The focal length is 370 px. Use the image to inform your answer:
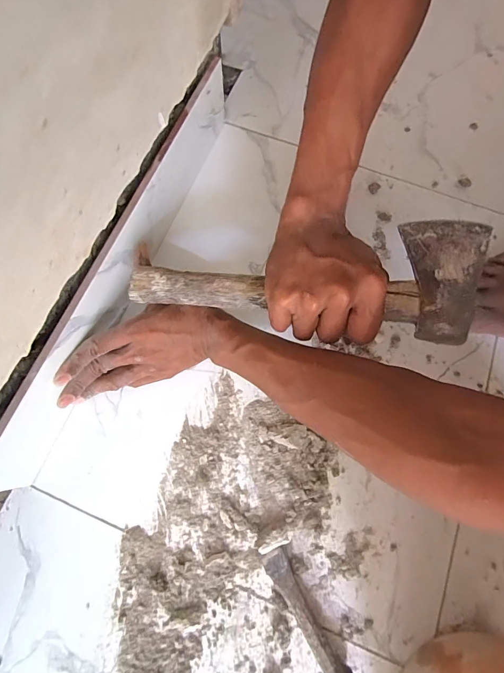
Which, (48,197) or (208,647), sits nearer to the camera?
(48,197)

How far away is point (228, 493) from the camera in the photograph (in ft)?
1.218

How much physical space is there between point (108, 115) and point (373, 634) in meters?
0.492

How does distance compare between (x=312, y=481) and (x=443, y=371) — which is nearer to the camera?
(x=312, y=481)

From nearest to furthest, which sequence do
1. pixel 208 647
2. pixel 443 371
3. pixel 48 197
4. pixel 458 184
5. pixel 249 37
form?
pixel 48 197, pixel 208 647, pixel 443 371, pixel 458 184, pixel 249 37

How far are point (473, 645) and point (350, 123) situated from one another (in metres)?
0.424

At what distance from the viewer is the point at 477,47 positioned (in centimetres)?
53.4

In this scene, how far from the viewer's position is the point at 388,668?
34.0 centimetres

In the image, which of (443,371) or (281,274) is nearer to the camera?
(281,274)

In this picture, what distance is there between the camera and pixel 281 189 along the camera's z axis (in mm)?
460

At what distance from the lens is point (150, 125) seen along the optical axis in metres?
0.329

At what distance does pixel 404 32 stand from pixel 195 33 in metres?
0.201

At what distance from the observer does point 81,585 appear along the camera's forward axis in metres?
0.343

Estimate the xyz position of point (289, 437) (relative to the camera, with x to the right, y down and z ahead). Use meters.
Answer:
(0.037, 0.101, 0.378)

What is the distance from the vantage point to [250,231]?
17.71 inches

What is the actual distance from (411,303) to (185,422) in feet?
0.806

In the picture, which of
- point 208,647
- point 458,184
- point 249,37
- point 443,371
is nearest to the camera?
point 208,647

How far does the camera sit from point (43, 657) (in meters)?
0.327

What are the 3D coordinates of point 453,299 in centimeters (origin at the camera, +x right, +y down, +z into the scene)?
(14.9, -2.8, 27.8)

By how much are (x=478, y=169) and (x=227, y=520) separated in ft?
1.719

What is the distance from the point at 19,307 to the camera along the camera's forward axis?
0.259 m

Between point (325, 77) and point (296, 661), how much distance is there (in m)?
0.485

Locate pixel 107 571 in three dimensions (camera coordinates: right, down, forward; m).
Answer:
(-0.135, 0.219, 0.348)
